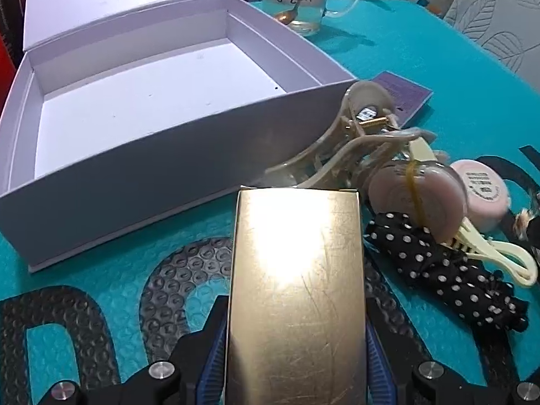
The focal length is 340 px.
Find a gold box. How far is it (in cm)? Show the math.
Location: (295, 346)
Edge pixels: (227, 332), (365, 336)
Span in pixels = sqrt((365 - 227)^2 + (336 - 332)^2) = 138 px
Actual span ≈ 4.3 cm
Depth = focal length * actual span / span in pixels = 340 * 4.3 / 138 = 10.6 cm
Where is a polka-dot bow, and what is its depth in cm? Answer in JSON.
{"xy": [476, 293], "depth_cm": 14.8}
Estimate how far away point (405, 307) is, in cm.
16.4
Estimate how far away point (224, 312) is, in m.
0.105
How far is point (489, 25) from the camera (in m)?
0.440
